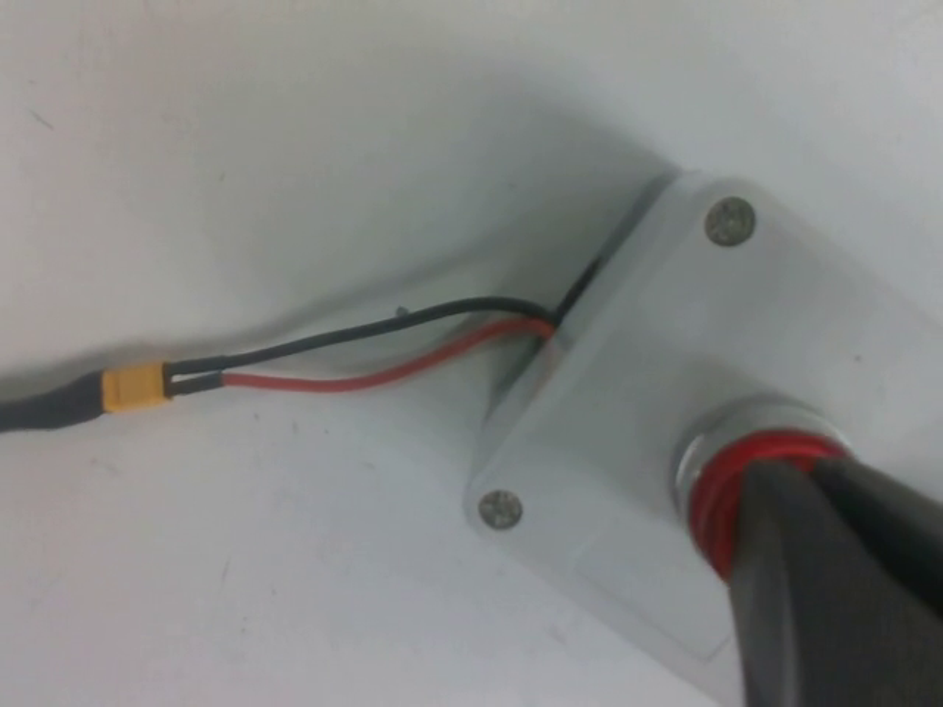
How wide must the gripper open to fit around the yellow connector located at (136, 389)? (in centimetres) 1 centimetre
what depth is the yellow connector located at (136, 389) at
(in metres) 0.22 metres
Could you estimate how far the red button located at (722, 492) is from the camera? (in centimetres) 13 centimetres
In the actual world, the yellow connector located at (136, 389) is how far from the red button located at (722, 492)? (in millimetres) 148 millimetres
